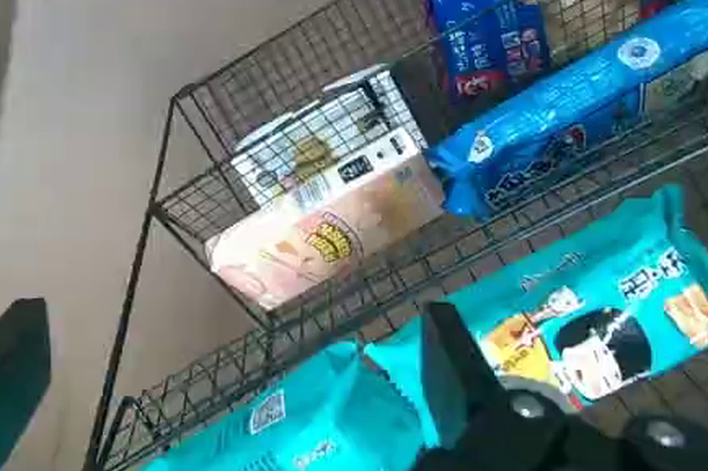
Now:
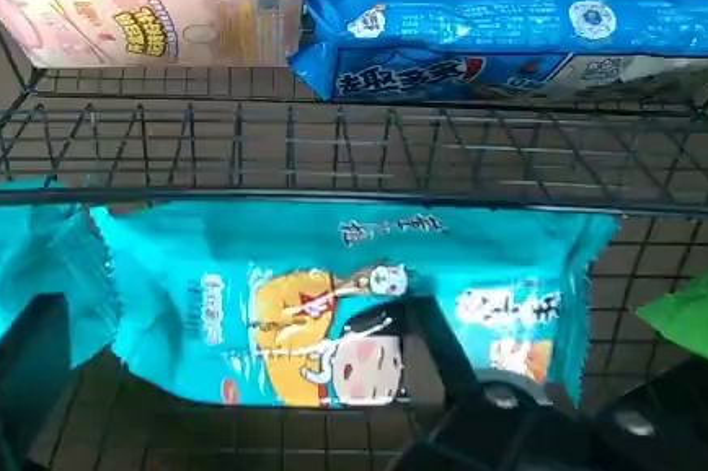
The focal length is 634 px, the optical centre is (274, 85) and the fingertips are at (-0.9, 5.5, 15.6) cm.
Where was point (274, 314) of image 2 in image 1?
[504, 354]
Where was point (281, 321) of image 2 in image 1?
[511, 358]
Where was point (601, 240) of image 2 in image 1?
[679, 198]
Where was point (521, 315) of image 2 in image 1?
[660, 276]
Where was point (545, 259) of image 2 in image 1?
[645, 231]
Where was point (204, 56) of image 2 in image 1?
[381, 237]
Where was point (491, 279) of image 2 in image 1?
[626, 263]
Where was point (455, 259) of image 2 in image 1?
[594, 264]
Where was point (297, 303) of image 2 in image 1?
[513, 340]
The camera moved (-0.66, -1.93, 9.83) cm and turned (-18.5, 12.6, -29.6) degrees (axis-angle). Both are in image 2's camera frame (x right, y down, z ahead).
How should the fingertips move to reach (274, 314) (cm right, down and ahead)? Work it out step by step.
In image 1: (504, 354)
Lens distortion: small
With the camera's turn undone = (504, 354) rotated by (18.5, -12.6, 29.6) degrees = (254, 172)
Disparity in y = 172 - 314 = -142 px
Pixels from centre = 172 - 85 = 87 px
Depth = (focal length * move down - pixels from centre * move ahead) / disparity = (634 * (-1.93) - 87 * 9.83) / (-142) = (-1223.62 - 855.21) / (-142) = -2078.83 / (-142) = 14.6 cm
Right of the camera = (x - centre x) * depth / focal length = (274 - 274) * 14.6 / 634 = 0.0 cm
Down from the camera = (y - centre y) * depth / focal length = (314 - 85) * 14.6 / 634 = 5.3 cm
From the fingertips = (right, down, depth) - fingertips = (0.0, 5.3, 14.6) - (-0.9, 5.5, 15.6) = (0.9, -0.2, -1.0) cm
Between the fingers? yes
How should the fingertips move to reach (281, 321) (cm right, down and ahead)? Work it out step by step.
In image 1: (511, 358)
Lens distortion: small
With the camera's turn undone = (511, 358) rotated by (18.5, -12.6, 29.6) degrees = (258, 177)
Disparity in y = 177 - 321 = -144 px
Pixels from centre = 177 - 85 = 92 px
Depth = (focal length * move down - pixels from centre * move ahead) / disparity = (634 * (-1.93) - 92 * 9.83) / (-144) = (-1223.62 - 904.36) / (-144) = -2127.98 / (-144) = 14.8 cm
Right of the camera = (x - centre x) * depth / focal length = (281 - 274) * 14.8 / 634 = 0.2 cm
Down from the camera = (y - centre y) * depth / focal length = (321 - 85) * 14.8 / 634 = 5.5 cm
From the fingertips = (right, down, depth) - fingertips = (0.2, 5.5, 14.8) - (-0.9, 5.5, 15.6) = (1.1, 0.0, -0.8) cm
Between the fingers? yes
